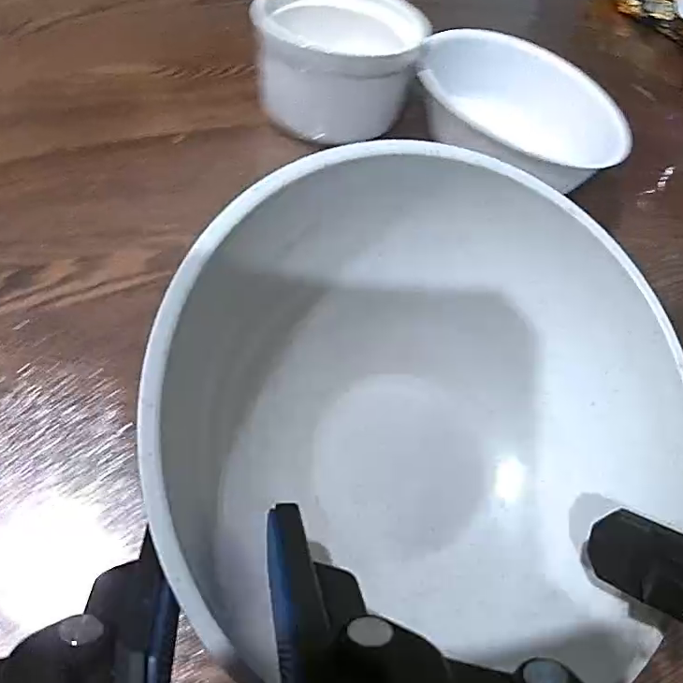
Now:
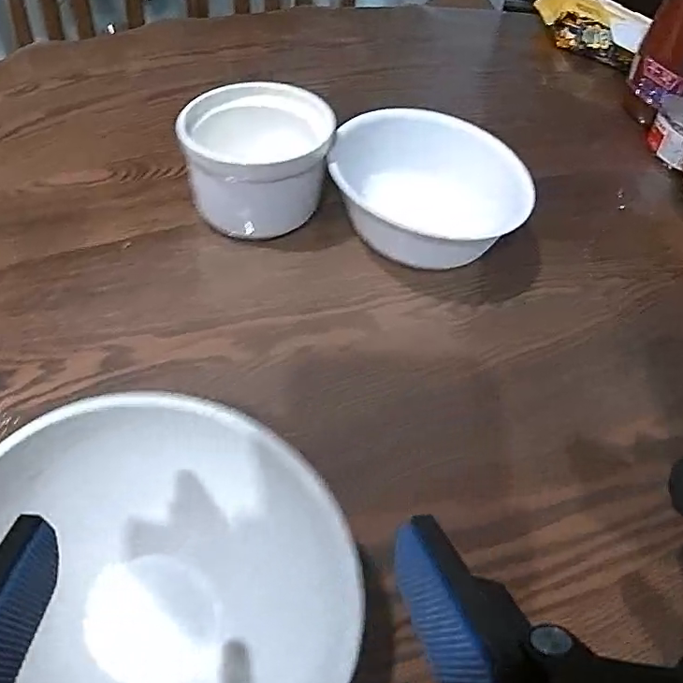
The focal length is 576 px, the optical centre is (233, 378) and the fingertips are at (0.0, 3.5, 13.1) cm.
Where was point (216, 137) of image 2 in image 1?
[298, 25]
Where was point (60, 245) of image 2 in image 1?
[100, 136]
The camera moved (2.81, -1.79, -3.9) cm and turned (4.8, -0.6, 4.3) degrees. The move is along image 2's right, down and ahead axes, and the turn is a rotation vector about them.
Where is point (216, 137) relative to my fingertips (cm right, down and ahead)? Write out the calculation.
Match in image 1: (298, 25)
Lens distortion: too large to triangulate
Estimated depth ≈ 30.0 cm
Right of the camera ≈ -1.0 cm
Down from the camera ≈ -13.4 cm
Offset = (right, down, depth) - fingertips = (-1.0, -13.4, 30.0) - (0.0, 3.5, 13.1) = (-1.0, -16.9, 16.9) cm
Between the fingers? no
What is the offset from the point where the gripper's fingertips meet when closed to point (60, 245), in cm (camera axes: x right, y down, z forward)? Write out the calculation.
Match in image 1: (100, 136)
Lens distortion: too large to triangulate
Estimated depth ≈ 32.1 cm
Right of the camera ≈ -10.2 cm
Down from the camera ≈ -7.8 cm
Offset = (right, down, depth) - fingertips = (-10.2, -7.8, 32.1) - (0.0, 3.5, 13.1) = (-10.2, -11.3, 19.0) cm
Between the fingers? no
